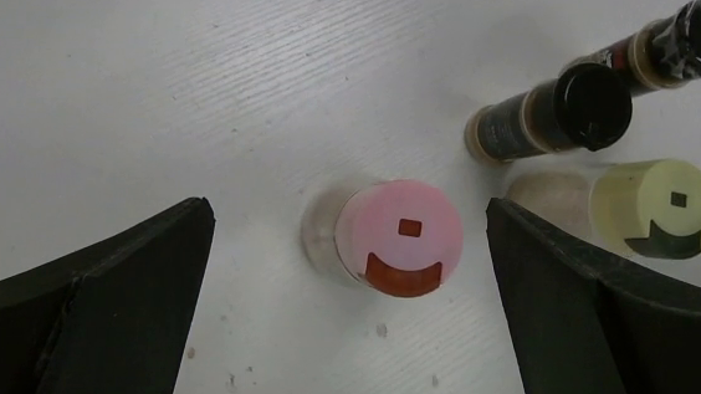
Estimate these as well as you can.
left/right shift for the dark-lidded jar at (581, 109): right by 10.3 cm
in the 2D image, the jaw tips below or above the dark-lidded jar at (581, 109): below
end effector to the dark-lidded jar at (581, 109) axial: 7.2 cm
